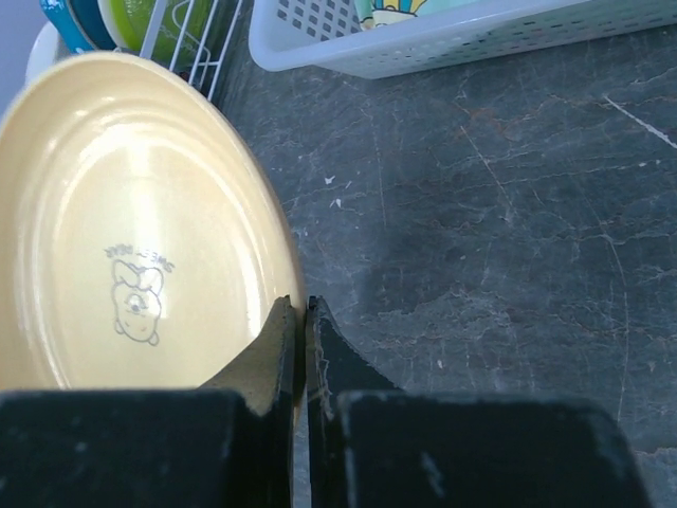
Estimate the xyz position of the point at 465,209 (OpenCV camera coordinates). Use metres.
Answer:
(0.089, -0.032, 0.328)

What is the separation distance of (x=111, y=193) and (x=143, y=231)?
0.073ft

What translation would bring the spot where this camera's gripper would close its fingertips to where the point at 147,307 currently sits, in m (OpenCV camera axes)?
(-0.067, 0.005, 0.033)

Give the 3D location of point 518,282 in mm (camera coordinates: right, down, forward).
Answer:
(114, 18, 299)

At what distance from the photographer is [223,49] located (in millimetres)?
495

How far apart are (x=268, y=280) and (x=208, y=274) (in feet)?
0.092

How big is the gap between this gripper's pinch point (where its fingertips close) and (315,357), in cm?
5.4

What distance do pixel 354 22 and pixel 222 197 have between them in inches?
11.44

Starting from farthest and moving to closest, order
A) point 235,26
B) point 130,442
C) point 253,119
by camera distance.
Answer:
point 235,26, point 253,119, point 130,442

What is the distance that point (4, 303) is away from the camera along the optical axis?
0.204 meters

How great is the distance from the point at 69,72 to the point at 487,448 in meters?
0.184

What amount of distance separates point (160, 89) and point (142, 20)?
1.252ft

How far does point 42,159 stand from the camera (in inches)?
7.34

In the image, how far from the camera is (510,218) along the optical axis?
30.8 centimetres

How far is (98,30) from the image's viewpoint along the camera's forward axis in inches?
18.51

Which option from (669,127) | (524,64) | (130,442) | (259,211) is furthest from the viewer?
(524,64)

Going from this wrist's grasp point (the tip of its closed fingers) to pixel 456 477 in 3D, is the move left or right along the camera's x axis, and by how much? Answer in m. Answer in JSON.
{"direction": "right", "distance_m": 0.020}

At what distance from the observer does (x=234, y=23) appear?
496mm

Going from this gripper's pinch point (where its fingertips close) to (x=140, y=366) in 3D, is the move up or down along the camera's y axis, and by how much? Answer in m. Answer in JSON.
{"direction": "down", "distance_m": 0.031}

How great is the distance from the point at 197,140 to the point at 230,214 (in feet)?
0.092

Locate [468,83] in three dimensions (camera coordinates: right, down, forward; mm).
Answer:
(95, -126, 343)

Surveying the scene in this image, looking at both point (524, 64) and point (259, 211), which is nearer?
point (259, 211)

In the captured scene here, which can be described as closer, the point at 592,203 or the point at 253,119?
the point at 592,203

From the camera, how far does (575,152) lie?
292mm

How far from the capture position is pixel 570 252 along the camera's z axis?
0.931 ft

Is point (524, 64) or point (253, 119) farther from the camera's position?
point (253, 119)

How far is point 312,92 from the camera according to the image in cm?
43.7
